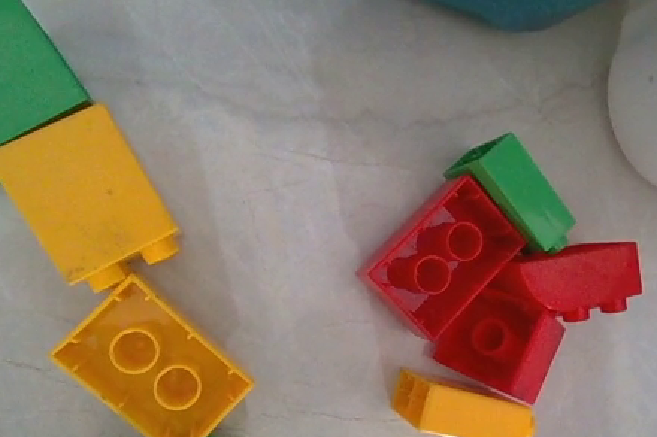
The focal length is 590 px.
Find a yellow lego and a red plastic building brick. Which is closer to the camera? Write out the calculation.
Yellow lego: pixel (72, 175), depth ≈ 15.1 cm
Red plastic building brick: pixel (457, 242), depth ≈ 19.9 cm
Comparison: 15.1 < 19.9
Closer to the camera: yellow lego
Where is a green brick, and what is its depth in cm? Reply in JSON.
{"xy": [503, 167], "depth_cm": 18.9}
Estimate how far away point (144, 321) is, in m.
0.169
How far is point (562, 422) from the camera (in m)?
0.235
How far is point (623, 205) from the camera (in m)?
0.240
